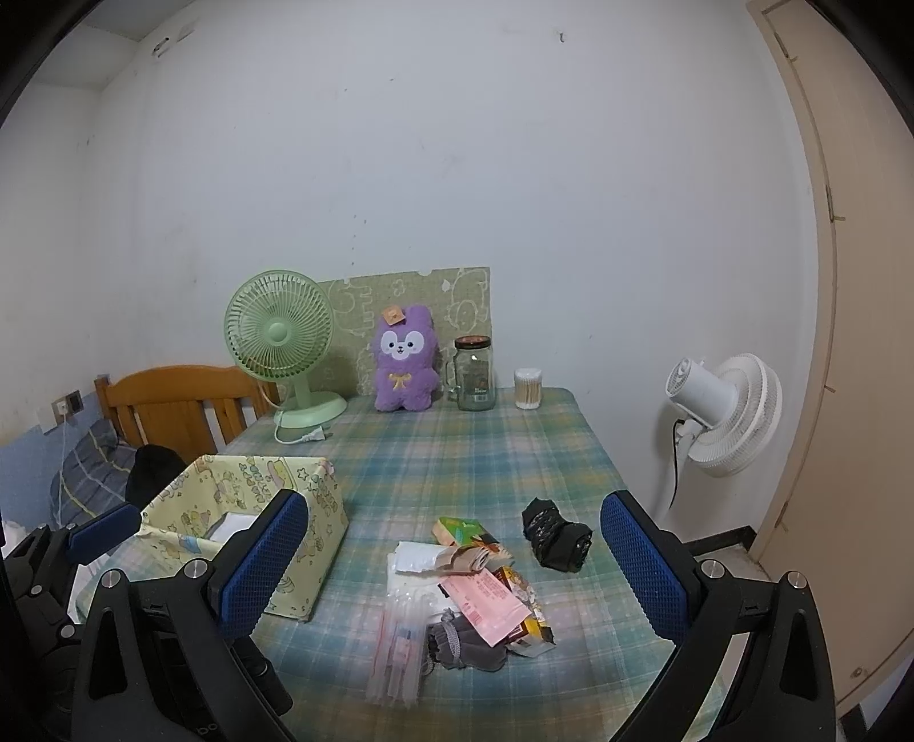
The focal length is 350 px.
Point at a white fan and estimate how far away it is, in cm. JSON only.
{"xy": [731, 405], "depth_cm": 57.8}
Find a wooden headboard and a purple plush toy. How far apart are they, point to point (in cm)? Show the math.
Wooden headboard: pixel (157, 405), depth ≈ 87.7 cm
Purple plush toy: pixel (404, 346), depth ≈ 71.5 cm
Gap in the image plane ≈ 91.3 cm
Depth gap = 87.7 − 71.5 = 16.2 cm
Straight-line distance = √(gap in the image plane² + depth gap²) = √(91.3² + 16.2²) = 92.7 cm
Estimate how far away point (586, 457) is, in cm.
51.1
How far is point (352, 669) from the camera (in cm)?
21.6
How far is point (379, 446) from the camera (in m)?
0.597
